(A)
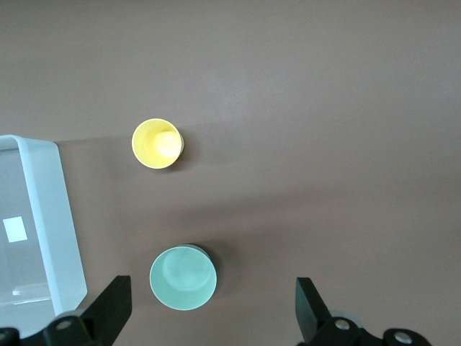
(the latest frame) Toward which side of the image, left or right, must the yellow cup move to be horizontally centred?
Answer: right
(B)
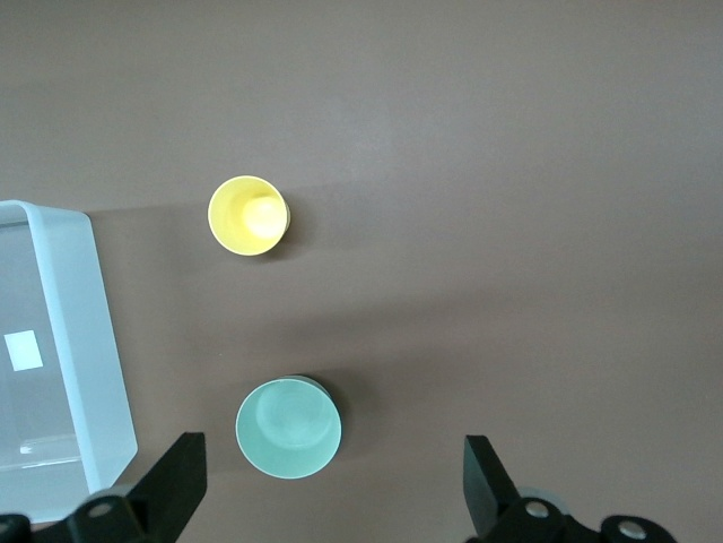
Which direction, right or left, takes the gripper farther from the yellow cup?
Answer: right
